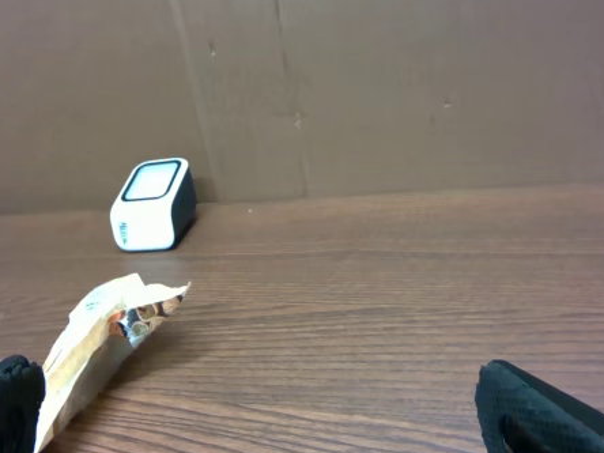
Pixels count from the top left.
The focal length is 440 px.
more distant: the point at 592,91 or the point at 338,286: the point at 592,91
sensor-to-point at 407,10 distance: 20.4 in
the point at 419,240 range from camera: 19.8 in
